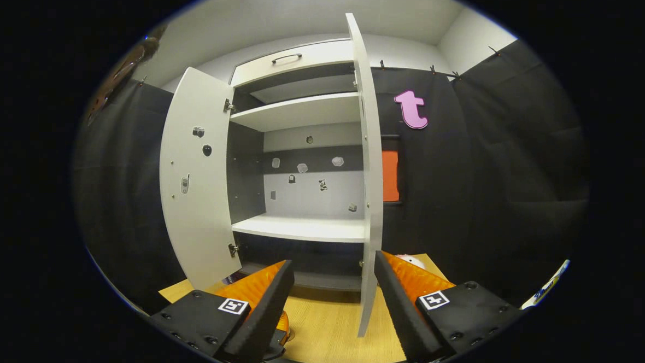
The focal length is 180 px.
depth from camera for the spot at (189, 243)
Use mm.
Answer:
~368mm
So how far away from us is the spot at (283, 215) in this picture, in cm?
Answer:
~80.0cm
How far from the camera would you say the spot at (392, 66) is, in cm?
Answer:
~88.1cm
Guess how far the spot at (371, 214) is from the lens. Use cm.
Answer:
~20.6cm
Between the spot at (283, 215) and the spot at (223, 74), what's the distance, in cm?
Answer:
~181.4cm
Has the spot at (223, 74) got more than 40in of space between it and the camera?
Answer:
Yes
